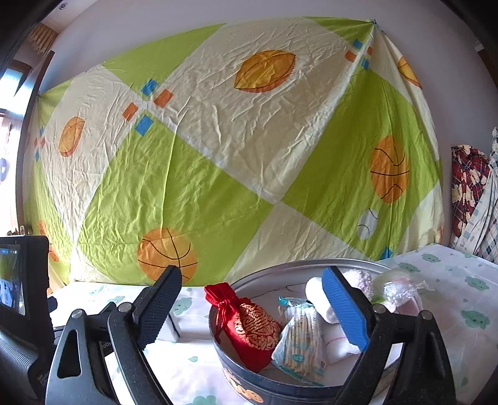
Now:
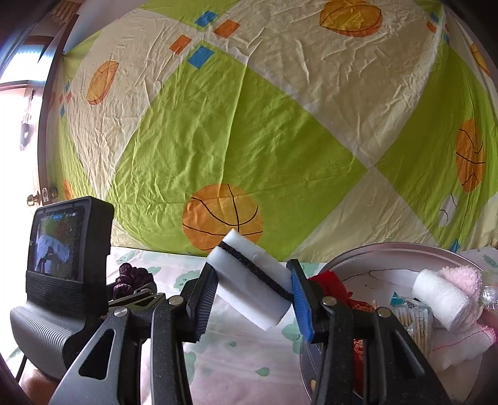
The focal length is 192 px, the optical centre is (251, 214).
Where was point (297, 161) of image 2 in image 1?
[214, 207]
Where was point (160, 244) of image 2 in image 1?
[123, 277]
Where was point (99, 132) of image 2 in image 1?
[70, 183]
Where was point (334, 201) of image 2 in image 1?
[249, 233]
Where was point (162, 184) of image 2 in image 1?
[120, 229]
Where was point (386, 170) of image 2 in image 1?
[292, 203]
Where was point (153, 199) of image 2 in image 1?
[115, 240]
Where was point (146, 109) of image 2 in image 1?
[106, 168]
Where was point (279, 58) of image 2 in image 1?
[199, 125]
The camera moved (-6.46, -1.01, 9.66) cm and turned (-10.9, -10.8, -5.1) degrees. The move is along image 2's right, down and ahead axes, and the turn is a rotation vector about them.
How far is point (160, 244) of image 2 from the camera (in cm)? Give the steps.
In image 1: (123, 277)
Lens distortion: too large to triangulate
Estimated depth ≈ 38.6 cm
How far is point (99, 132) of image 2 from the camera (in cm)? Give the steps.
In image 1: (70, 183)
Lens distortion: too large to triangulate
Estimated depth ≈ 31.4 cm
